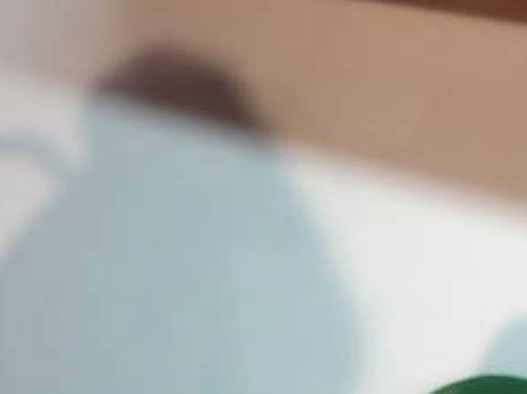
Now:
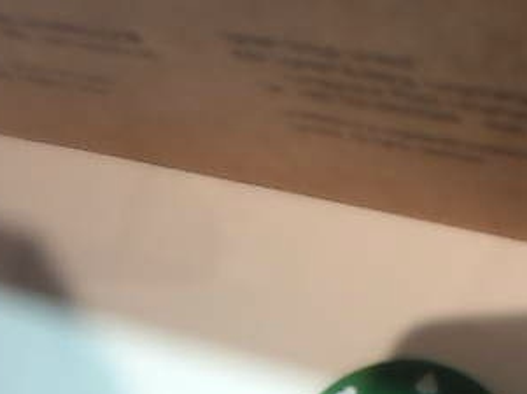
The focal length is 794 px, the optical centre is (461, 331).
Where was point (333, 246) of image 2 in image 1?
[524, 68]
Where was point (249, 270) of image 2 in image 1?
[436, 95]
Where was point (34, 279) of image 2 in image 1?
[225, 108]
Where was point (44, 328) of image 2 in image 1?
[234, 153]
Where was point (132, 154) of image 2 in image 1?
out of view
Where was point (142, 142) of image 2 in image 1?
out of view
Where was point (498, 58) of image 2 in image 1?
out of view
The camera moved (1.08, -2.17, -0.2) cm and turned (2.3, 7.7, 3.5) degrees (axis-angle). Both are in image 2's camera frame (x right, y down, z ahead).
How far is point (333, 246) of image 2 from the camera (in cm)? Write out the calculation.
Match in image 1: (524, 68)
Lens distortion: small
Without the rotation = (524, 68) rotated by (-2.3, -7.7, -3.5) degrees = (402, 103)
Shift in y = 103 - 246 = -143 px
Pixels from centre = 103 - 331 = -228 px
Depth = (focal length × move down - pixels from centre × move ahead) / shift = (794 × (-2.17) - (-228) × (-0.2)) / (-143) = (-1722.98 - 45.6) / (-143) = -1768.58 / (-143) = 12.4 cm
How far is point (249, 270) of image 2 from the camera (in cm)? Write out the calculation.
Match in image 1: (436, 95)
Lens distortion: small
Without the rotation = (436, 95) rotated by (-2.3, -7.7, -3.5) degrees = (315, 131)
Shift in y = 131 - 270 = -139 px
Pixels from centre = 131 - 331 = -200 px
Depth = (focal length × move down - pixels from centre × move ahead) / shift = (794 × (-2.17) - (-200) × (-0.2)) / (-139) = (-1722.98 - 40) / (-139) = -1762.98 / (-139) = 12.7 cm
